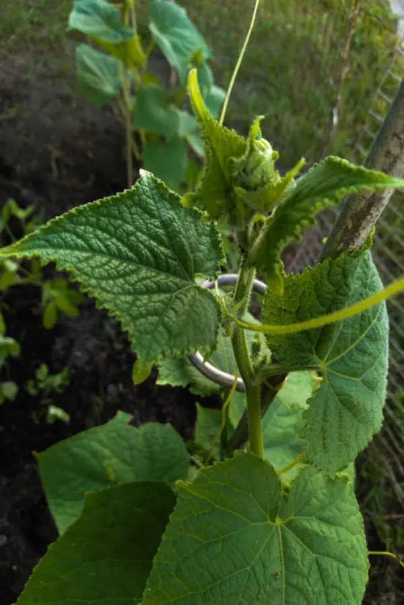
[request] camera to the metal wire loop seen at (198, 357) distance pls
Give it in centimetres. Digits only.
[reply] 44.6
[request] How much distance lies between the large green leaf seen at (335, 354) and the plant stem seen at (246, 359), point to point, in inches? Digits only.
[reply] 1.9
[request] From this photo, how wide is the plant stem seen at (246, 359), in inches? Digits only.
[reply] 0.3
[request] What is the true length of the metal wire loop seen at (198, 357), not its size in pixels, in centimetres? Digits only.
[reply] 6.3
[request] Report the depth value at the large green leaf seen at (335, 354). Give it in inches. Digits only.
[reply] 16.6
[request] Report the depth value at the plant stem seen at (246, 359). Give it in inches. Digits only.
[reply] 16.5
